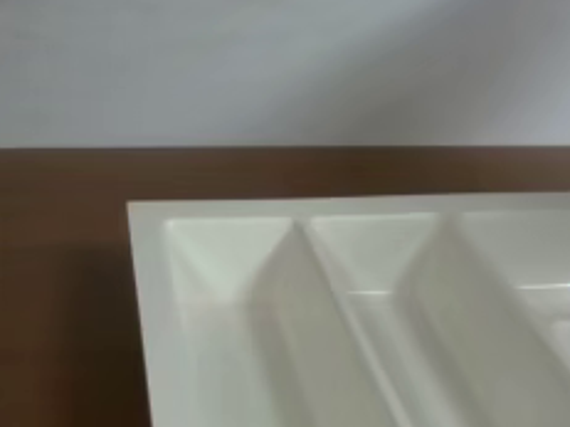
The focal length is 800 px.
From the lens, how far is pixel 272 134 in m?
0.636

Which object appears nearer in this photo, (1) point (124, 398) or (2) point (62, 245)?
(1) point (124, 398)

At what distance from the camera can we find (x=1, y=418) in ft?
1.118

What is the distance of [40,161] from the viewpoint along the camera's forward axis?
580 mm

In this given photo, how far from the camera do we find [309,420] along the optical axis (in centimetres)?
36.9

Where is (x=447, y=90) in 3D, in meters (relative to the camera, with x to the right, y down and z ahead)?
(0.123, -0.094, 0.650)

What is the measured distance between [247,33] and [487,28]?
181 millimetres

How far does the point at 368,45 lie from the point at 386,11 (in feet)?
0.089

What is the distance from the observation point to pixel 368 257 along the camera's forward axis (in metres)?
0.448

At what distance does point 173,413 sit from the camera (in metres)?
0.288

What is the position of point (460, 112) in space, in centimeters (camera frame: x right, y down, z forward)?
(13.5, -7.9, 66.1)

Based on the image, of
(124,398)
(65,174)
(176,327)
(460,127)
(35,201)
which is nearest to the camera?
(176,327)

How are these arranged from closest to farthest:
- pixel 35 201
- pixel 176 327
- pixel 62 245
pixel 176 327 < pixel 62 245 < pixel 35 201

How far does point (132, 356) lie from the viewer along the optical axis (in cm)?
39.1

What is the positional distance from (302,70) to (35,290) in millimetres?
281

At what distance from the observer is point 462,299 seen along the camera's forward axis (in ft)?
1.406

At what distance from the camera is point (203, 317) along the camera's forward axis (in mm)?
429

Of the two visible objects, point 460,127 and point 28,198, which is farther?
point 460,127

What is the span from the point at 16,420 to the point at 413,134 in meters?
0.417

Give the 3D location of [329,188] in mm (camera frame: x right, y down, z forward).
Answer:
(29, -17, 586)

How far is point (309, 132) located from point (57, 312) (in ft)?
0.946

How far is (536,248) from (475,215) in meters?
0.042

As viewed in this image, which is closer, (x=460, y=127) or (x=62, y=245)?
(x=62, y=245)
